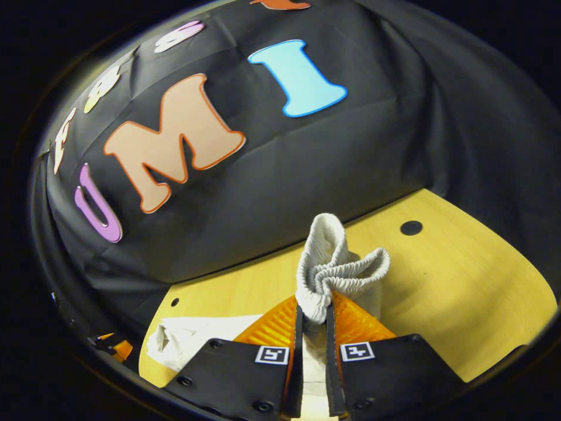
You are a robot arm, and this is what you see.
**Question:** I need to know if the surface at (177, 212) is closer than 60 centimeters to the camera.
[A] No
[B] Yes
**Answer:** [B] Yes

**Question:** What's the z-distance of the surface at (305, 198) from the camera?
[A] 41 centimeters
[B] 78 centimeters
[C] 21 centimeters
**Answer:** [A] 41 centimeters

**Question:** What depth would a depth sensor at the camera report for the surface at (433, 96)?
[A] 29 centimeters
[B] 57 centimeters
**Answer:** [A] 29 centimeters

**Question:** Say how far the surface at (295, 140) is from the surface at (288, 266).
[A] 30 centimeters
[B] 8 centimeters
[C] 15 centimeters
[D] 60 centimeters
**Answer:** [A] 30 centimeters

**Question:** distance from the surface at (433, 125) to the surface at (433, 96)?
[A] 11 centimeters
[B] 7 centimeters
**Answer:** [A] 11 centimeters

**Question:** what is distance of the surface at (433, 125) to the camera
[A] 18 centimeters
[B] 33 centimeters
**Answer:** [B] 33 centimeters

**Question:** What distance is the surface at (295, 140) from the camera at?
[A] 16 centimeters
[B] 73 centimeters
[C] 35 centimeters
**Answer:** [C] 35 centimeters

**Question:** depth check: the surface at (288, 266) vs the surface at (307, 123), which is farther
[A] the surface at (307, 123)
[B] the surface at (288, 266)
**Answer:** [B] the surface at (288, 266)

